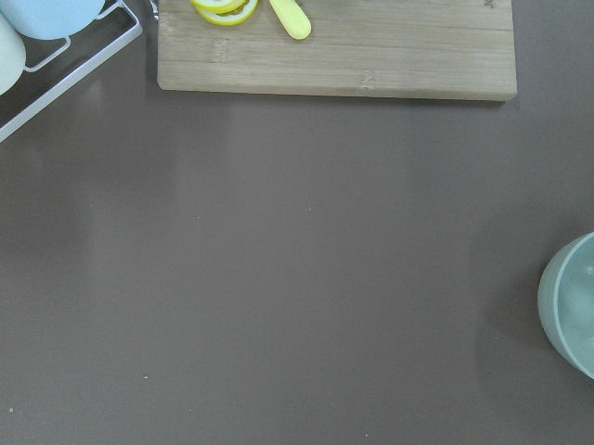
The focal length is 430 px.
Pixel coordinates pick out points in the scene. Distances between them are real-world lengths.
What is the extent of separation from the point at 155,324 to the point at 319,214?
17.1cm

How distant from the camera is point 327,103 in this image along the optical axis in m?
0.399

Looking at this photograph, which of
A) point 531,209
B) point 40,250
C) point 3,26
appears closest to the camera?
point 3,26

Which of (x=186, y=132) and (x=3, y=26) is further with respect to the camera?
(x=186, y=132)

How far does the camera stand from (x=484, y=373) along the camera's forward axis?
0.393 m

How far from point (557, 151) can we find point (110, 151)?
41.7 centimetres

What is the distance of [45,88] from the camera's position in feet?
1.211

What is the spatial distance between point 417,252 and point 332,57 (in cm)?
19.3

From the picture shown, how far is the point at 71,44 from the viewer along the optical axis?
1.226 feet

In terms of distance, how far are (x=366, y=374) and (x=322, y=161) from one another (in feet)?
0.637

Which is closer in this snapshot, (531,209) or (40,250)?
(40,250)

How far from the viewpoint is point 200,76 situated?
0.373 m

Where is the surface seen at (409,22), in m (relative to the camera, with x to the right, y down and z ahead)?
(0.104, -0.187, 0.398)

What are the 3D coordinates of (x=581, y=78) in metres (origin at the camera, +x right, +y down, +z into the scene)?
(0.284, -0.147, 0.429)

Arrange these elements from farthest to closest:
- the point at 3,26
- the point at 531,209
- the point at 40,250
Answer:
1. the point at 531,209
2. the point at 40,250
3. the point at 3,26

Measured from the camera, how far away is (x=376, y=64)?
0.391 metres

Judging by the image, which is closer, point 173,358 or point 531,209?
point 173,358

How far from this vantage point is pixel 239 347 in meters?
0.373

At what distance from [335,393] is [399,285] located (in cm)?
11.1

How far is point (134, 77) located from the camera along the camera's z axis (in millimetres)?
383

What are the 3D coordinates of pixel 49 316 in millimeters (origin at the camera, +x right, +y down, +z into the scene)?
(-206, 76, 359)

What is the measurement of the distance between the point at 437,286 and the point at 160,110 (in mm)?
296

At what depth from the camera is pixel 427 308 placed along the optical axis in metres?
0.393
